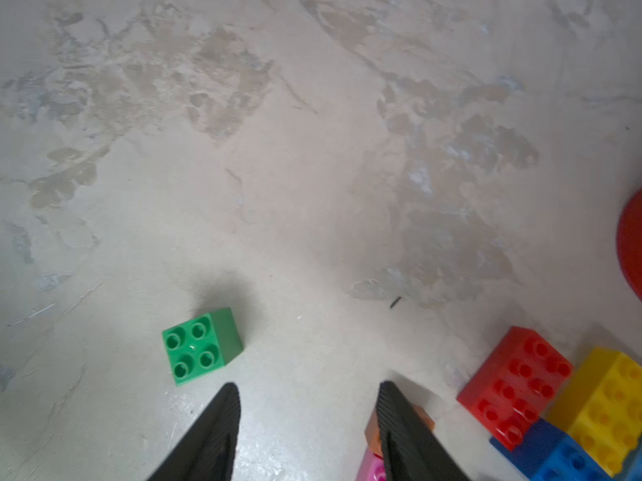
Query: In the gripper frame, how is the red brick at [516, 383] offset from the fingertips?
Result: Right: 130 millimeters / down: 63 millimeters / forward: 58 millimeters.
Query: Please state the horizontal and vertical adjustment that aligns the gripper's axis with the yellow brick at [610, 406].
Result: Right: 184 millimeters / down: 71 millimeters.
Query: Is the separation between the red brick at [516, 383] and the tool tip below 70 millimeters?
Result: No.
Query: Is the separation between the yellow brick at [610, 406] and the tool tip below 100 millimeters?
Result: No.
